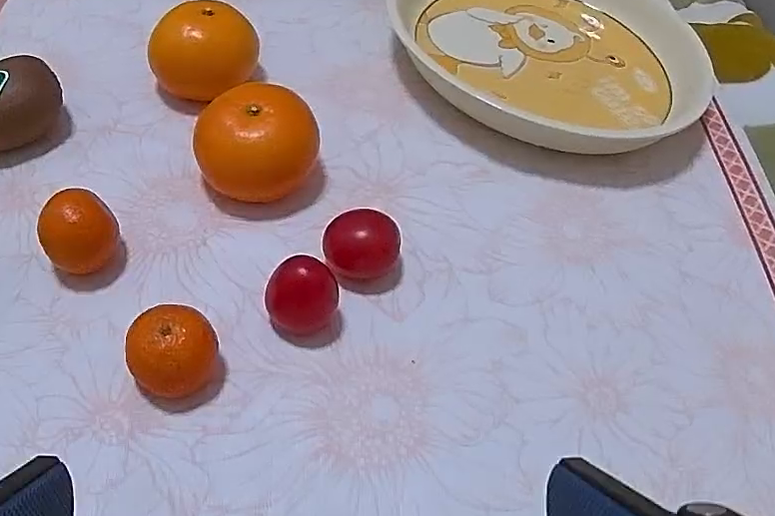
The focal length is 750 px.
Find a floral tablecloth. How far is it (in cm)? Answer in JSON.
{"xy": [394, 392], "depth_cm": 30.1}
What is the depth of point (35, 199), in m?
0.358
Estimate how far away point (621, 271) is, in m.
0.342
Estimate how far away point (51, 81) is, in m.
0.365
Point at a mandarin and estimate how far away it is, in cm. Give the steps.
Pixel: (169, 351)
Edges: (157, 306), (188, 399)
Apparent size = √((188 - 157)² + (399 - 306)²) = 98 px
True size ≈ 3.8 cm
Distance from the camera = focal length · true size / apparent size = 750 · 3.8 / 98 = 29.1 cm
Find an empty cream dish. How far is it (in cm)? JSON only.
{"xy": [554, 48], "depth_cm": 43.9}
